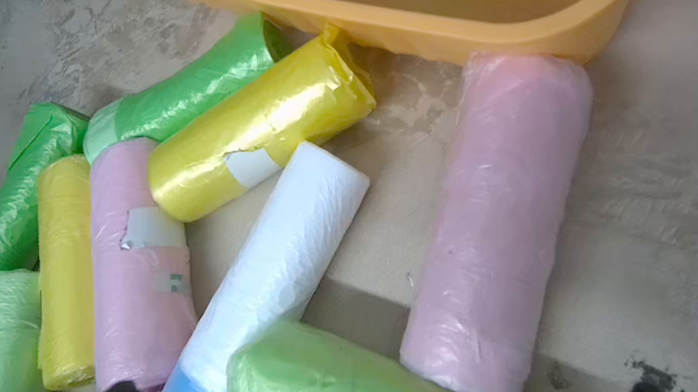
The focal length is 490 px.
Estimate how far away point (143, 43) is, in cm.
40.0
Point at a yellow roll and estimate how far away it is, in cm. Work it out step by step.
Pixel: (312, 96)
Edge pixels: (157, 203), (355, 65)
Span in pixels = √((355 - 157)² + (203 - 65)²) = 241 px
Actual span ≈ 13.9 cm
Distance = focal length · actual span / span in pixels = 490 · 13.9 / 241 = 28.3 cm
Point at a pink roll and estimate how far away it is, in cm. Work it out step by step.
Pixel: (524, 105)
Edge pixels: (439, 211), (556, 238)
Span in pixels = √((556 - 439)² + (238 - 211)²) = 120 px
Actual span ≈ 5.1 cm
Distance = focal length · actual span / span in pixels = 490 · 5.1 / 120 = 20.8 cm
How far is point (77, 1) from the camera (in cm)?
46.5
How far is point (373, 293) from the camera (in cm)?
25.6
